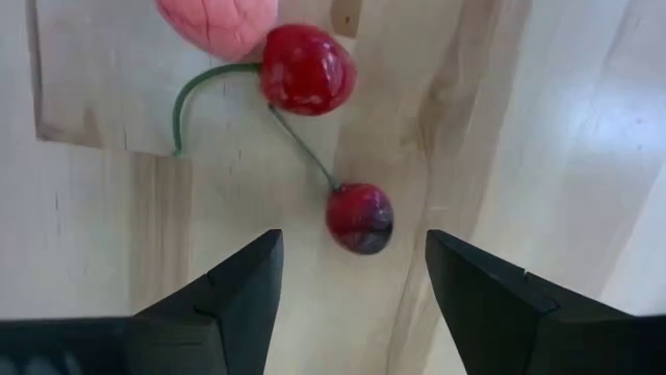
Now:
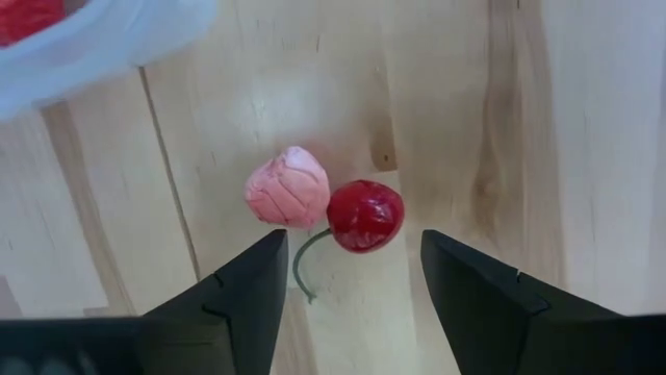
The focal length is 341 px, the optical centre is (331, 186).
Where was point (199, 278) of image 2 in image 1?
[38, 108]
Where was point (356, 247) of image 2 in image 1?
[289, 102]
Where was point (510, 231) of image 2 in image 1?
[447, 151]
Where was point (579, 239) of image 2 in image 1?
[502, 177]
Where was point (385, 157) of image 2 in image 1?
[346, 19]
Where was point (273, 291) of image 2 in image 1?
on the gripper
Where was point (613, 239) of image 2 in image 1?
[528, 185]
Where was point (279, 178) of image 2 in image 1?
out of view
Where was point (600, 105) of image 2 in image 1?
[562, 43]
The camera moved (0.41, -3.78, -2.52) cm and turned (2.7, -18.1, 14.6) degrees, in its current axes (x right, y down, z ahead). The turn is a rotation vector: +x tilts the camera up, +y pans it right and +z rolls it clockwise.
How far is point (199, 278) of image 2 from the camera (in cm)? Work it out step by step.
Match in image 1: (38, 108)
Lens distortion: small
With the camera's turn undone = (38, 108) rotated by (-2.7, 18.1, -14.6) degrees = (183, 187)
Disparity in y = 187 − 278 = -91 px
Pixels from centre = 187 − 186 = 1 px
Depth = (focal length × move down − pixels from centre × move ahead) / disparity = (341 × (-3.78) − 1 × (-2.52)) / (-91) = (-1288.98 − (-2.52)) / (-91) = -1286.46 / (-91) = 14.1 cm
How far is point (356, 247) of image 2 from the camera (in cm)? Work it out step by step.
Match in image 1: (289, 102)
Lens distortion: small
With the camera's turn undone = (289, 102) rotated by (-2.7, 18.1, -14.6) degrees = (379, 118)
Disparity in y = 118 − 247 = -129 px
Pixels from centre = 118 − 186 = -68 px
Depth = (focal length × move down − pixels from centre × move ahead) / disparity = (341 × (-3.78) − (-68) × (-2.52)) / (-129) = (-1288.98 − 171.36) / (-129) = -1460.34 / (-129) = 11.3 cm
